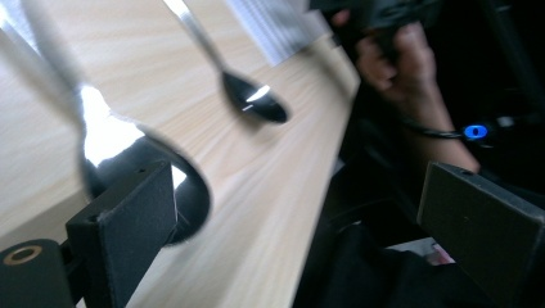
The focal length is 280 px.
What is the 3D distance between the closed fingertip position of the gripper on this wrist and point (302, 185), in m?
0.083

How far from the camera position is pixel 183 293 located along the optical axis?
9.9 cm

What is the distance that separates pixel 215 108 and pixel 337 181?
0.392 metres

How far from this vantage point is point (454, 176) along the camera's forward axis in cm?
7.2

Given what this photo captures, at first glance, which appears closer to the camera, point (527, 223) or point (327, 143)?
point (527, 223)

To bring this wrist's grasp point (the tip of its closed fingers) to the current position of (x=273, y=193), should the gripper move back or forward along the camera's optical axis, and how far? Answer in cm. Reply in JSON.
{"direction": "forward", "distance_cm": 5.1}

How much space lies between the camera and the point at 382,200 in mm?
493

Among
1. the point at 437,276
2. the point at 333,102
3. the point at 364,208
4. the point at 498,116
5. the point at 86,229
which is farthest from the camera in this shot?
the point at 498,116

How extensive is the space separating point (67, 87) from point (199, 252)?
3.07 inches

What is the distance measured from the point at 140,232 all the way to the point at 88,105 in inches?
2.45

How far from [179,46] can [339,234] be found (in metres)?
0.262

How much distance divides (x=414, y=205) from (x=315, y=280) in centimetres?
29.0

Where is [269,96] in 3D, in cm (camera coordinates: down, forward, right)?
(-3.7, 18.0, -0.2)

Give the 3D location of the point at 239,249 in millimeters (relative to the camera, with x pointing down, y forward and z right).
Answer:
(44, 127, -15)

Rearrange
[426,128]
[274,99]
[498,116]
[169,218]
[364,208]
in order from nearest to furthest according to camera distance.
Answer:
[169,218]
[274,99]
[426,128]
[364,208]
[498,116]

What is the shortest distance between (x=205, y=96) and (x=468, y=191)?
0.129 m

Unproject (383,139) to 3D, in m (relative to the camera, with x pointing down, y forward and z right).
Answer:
(-0.026, 0.482, 0.192)

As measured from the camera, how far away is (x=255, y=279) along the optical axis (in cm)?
12.6

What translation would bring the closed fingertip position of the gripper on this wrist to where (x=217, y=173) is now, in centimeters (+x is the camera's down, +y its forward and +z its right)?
(0.2, 2.4, -3.7)

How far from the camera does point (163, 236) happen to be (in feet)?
0.265

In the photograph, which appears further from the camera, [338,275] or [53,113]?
[338,275]

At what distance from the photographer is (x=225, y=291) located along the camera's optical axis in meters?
0.112

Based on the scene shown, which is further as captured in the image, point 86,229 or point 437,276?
point 437,276

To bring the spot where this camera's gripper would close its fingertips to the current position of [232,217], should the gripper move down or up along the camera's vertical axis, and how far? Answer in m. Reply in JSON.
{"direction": "down", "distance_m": 0.023}

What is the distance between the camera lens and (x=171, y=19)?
16.1 cm

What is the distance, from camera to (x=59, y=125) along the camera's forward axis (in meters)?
0.092

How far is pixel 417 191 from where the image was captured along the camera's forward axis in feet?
1.536
